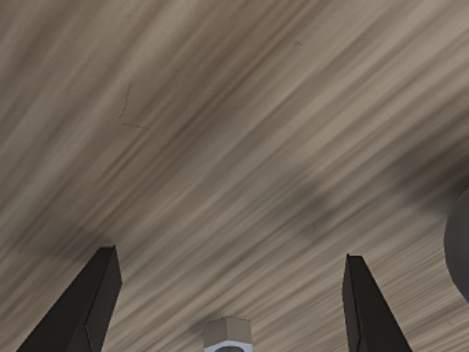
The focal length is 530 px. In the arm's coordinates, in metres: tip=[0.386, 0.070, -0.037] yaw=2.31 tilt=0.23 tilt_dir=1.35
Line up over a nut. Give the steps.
Nut: at (227, 336)
Going straight down, the gripper lands at: (229, 246)
Gap right in the image ≈ -0.002 m
Gap up in the image ≈ -0.040 m
Image right, in the arm's axes = (cos(yaw), sin(yaw)) = (cos(2.31), sin(2.31)) = (-0.674, 0.739)
Image up, in the arm's axes = (-sin(yaw), cos(yaw)) = (-0.739, -0.674)
Move = gap right * image right + gap up * image up = -0.002 * (-0.674, 0.739) + (-0.040) * (-0.739, -0.674) = (0.031, 0.025) m
Goal = tip + move = (0.386, 0.070) + (0.031, 0.025) = (0.417, 0.095) m
Length of the move = sqrt(0.031^2 + 0.025^2) = 0.040 m
Lined up already (within 0.02 m)? 0.040 >= 0.02, so no
